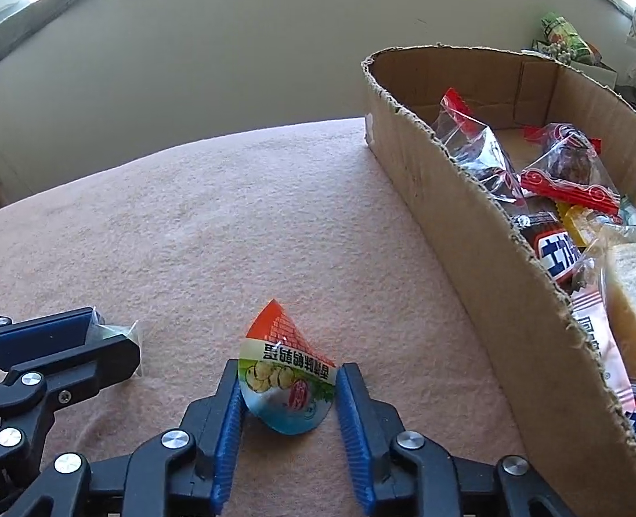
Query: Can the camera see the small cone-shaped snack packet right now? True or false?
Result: true
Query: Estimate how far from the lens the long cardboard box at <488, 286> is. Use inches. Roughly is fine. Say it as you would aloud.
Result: four inches
